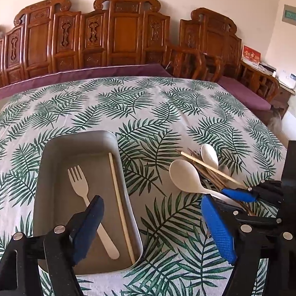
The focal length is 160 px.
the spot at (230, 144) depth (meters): 0.35
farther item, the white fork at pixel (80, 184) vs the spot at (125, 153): spot at (125, 153)
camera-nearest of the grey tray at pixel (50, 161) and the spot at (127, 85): grey tray at pixel (50, 161)
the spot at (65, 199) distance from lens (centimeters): 21
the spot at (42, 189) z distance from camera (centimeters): 17
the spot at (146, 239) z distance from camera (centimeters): 18
